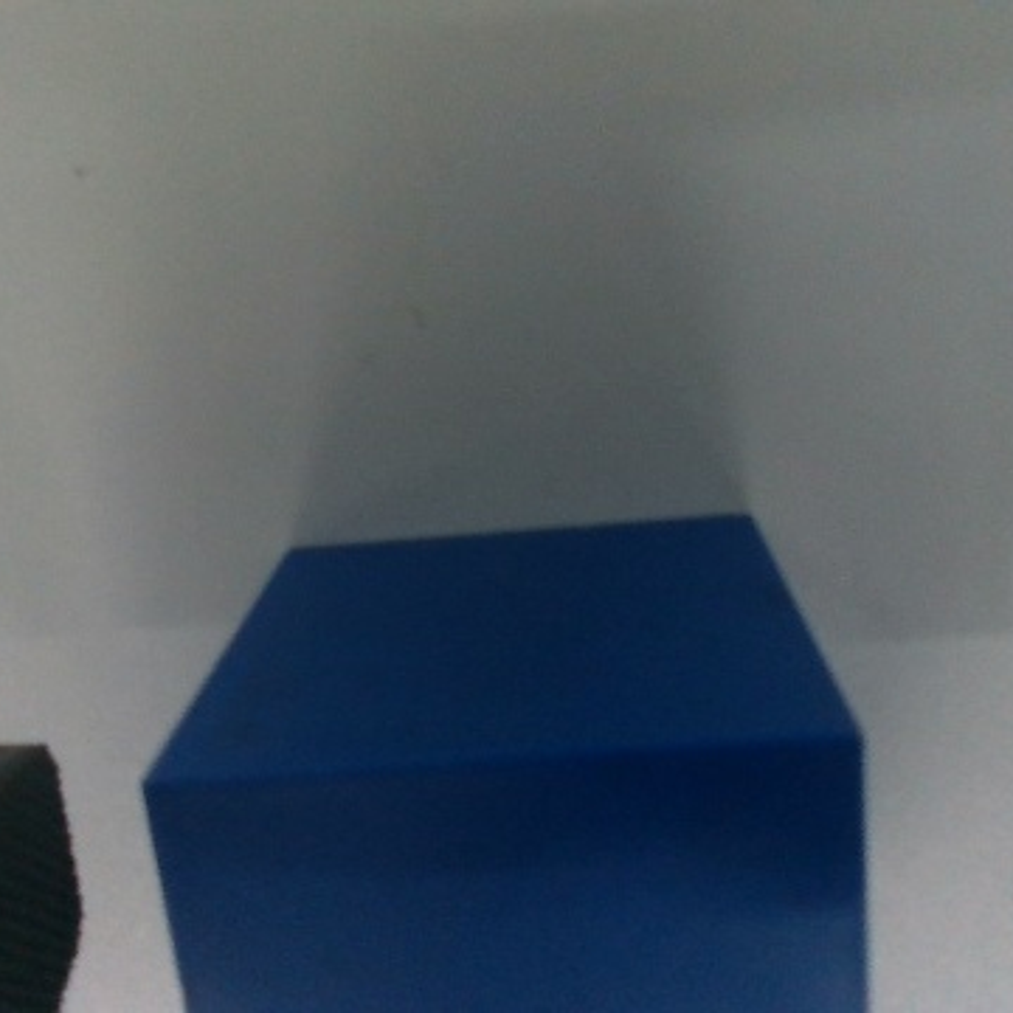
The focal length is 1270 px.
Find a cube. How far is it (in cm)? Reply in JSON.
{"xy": [510, 766], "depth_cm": 11.0}
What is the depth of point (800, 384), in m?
0.150
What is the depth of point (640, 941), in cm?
11.4
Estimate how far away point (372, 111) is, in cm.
14.0
